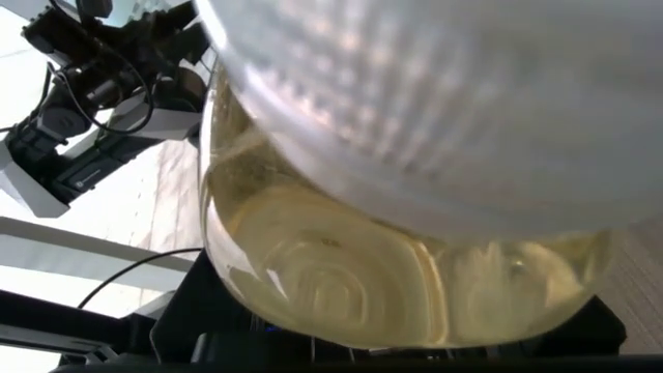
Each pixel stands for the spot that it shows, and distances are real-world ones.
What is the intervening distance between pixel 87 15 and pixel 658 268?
2.147 ft

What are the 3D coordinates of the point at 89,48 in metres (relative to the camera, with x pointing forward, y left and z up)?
(0.435, 0.313, 0.182)

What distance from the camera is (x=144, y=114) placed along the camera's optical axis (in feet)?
1.620

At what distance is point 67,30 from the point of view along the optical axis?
41.8cm

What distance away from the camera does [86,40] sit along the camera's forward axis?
0.430 m

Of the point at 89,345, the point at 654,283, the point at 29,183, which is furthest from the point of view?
the point at 29,183

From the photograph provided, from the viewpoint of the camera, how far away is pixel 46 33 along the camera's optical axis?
1.337 feet

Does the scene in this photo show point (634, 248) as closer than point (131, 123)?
Yes

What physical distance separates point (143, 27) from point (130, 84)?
0.080 m

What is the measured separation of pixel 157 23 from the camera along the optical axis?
0.475 meters

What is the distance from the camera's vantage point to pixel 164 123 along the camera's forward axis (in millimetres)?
508

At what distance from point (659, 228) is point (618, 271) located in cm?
4.7

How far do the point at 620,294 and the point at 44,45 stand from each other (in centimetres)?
66.3

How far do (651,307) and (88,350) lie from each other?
500 millimetres

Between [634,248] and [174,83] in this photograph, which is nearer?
[634,248]

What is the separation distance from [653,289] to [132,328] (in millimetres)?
480

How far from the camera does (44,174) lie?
1.761 feet

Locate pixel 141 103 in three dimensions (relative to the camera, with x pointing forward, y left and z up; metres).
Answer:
(0.492, 0.276, 0.124)

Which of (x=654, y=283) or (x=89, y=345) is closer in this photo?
(x=654, y=283)

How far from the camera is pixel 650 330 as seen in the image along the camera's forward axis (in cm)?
25.8

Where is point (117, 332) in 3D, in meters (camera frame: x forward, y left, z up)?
(0.346, 0.219, -0.149)

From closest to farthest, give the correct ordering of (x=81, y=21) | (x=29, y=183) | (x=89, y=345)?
(x=89, y=345), (x=81, y=21), (x=29, y=183)

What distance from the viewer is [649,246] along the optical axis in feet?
0.908
